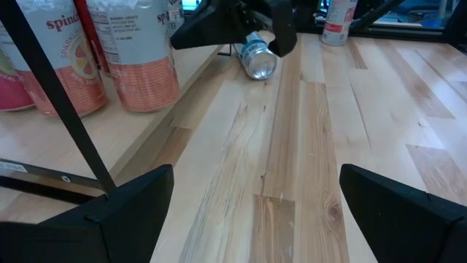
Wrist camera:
Aligning the fingers with the can at pixel x=130, y=21, as seen in the wrist camera, takes a vertical move of 7.7 cm up.
Taken left-right from the claw, the can at pixel x=130, y=21 is located 9.8 cm left.
The forward distance from the fingertips along the gripper's pointing direction to the can at pixel x=130, y=21 is 11.7 cm.
